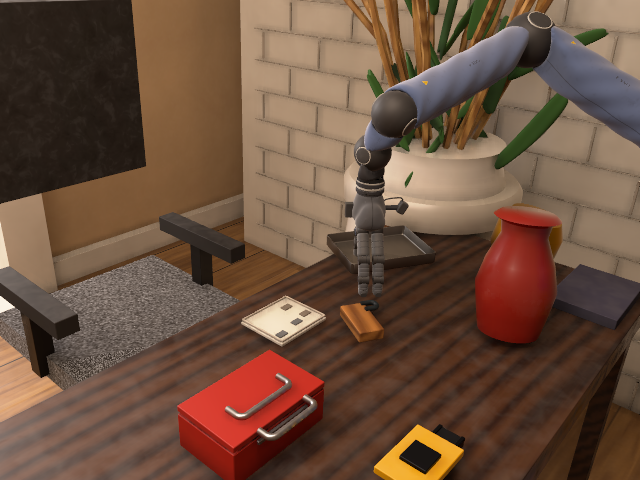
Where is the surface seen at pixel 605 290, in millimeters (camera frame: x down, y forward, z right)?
(130, 1548, 733)

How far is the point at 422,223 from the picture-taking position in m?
1.860

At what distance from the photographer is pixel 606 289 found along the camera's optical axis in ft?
5.096

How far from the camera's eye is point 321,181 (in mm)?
3007

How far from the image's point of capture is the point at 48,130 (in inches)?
67.60

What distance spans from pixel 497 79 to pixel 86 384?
1041 millimetres

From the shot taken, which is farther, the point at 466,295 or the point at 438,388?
the point at 466,295

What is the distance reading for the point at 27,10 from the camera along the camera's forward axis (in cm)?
157.6

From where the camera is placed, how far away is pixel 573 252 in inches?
89.58

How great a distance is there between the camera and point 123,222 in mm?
3261

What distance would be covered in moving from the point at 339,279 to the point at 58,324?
27.75 inches

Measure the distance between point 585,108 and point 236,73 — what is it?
101.87 inches

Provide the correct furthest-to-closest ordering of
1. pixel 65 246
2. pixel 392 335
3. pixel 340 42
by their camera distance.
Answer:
pixel 65 246 → pixel 340 42 → pixel 392 335

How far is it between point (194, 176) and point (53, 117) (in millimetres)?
1829

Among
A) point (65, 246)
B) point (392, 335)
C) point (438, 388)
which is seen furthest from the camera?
point (65, 246)

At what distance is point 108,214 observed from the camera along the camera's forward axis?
317.3 centimetres

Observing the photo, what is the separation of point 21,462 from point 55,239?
7.141 ft

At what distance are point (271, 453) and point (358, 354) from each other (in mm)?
350

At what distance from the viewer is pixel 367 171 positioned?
1208mm

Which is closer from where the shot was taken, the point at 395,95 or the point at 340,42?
the point at 395,95

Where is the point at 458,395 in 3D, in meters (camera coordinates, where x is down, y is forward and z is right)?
(0.308, 1.195, 0.274)

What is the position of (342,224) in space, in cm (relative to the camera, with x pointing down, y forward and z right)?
(-7.7, 300.3, 11.2)

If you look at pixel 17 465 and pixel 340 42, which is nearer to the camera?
pixel 17 465
